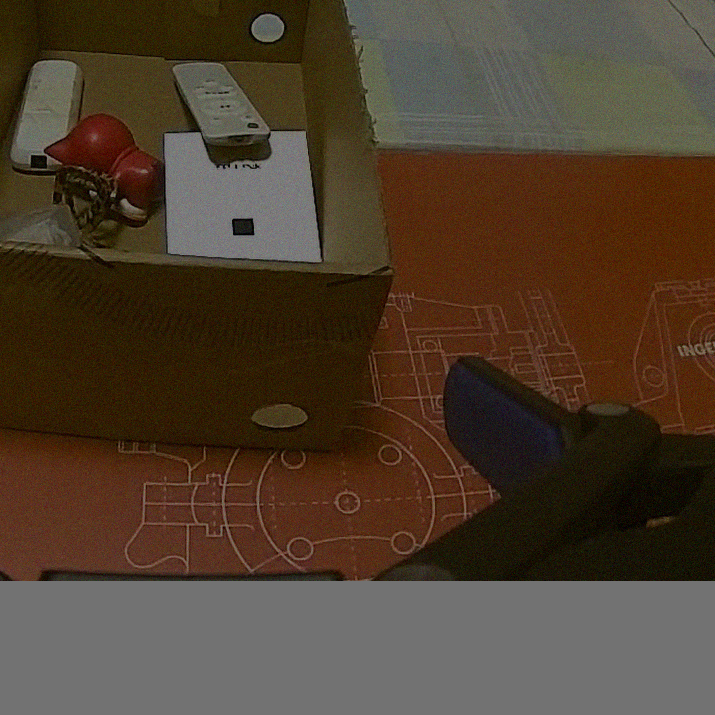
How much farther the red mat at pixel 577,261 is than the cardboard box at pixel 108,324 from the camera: 21.0 centimetres.
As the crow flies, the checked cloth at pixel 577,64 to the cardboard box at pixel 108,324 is 52.0 centimetres.
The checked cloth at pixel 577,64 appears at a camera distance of 65.9 centimetres.
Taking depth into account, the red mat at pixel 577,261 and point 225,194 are 23.0 centimetres apart.
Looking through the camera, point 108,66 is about 54.3 centimetres away.
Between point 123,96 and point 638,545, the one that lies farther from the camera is point 123,96.
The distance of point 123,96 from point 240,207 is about 16.0 centimetres.
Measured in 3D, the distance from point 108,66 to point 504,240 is 31.4 centimetres.
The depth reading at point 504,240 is 49.8 centimetres.
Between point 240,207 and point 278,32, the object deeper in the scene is point 278,32.
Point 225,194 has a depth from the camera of 43.9 centimetres.
